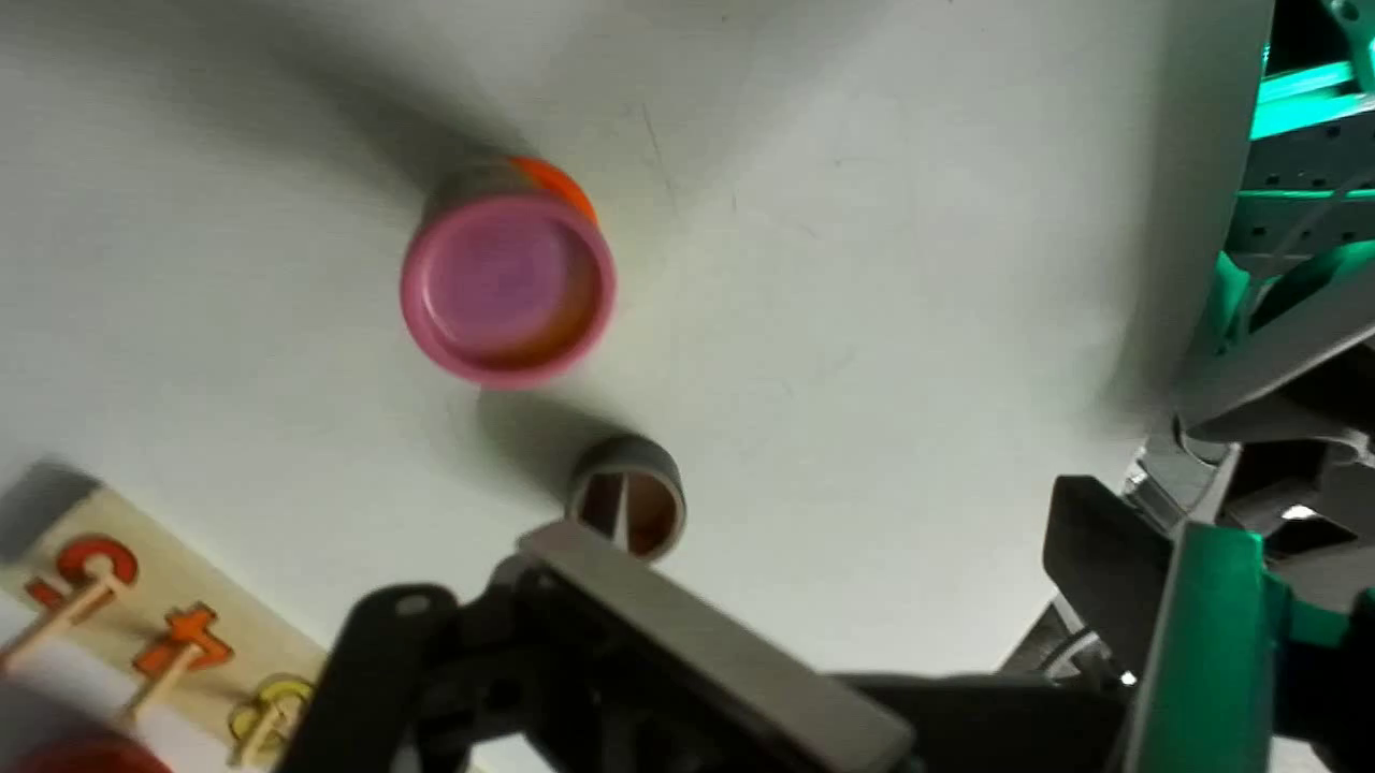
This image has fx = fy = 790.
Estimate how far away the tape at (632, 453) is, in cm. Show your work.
True size ≈ 4.7 cm
Opposite edges: (578, 461), (684, 521)
Size in pixels = √((684 - 578)² + (521 - 461)²) = 122 px
Depth = focal length × true size / size in pixels = 790 × 4.7 / 122 = 30.4 cm
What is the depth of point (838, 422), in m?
0.319
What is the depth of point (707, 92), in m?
0.277
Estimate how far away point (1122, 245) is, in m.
0.307
